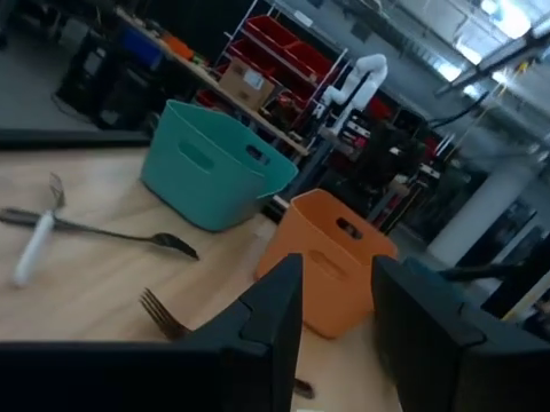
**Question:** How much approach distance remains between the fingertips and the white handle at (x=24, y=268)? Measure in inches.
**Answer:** 6.1

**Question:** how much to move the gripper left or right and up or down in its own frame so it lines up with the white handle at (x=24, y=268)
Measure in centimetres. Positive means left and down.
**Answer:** [23.0, 8.5]

